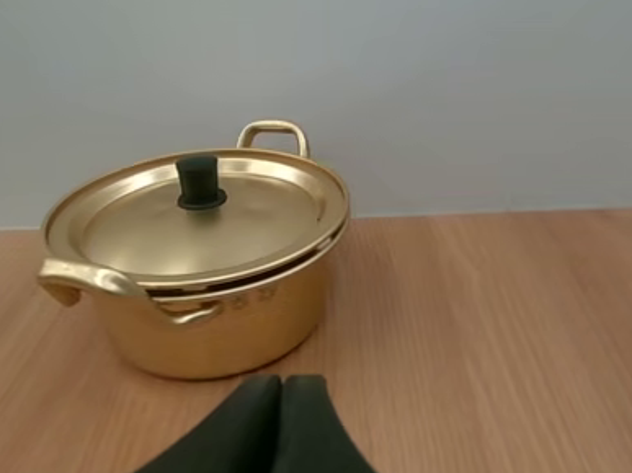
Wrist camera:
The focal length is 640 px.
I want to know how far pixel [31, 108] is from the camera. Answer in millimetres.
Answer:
472 mm, roughly.
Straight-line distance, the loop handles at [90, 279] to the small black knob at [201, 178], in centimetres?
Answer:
I'd say 8.8 cm.
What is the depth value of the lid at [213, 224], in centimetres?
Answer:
33.2 cm, roughly.
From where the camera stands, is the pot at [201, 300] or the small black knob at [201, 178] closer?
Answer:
The nearer one is the pot.
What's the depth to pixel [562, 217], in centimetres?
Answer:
It's roughly 47.9 cm from the lens.
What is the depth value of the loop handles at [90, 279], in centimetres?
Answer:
I'd say 28.2 cm.
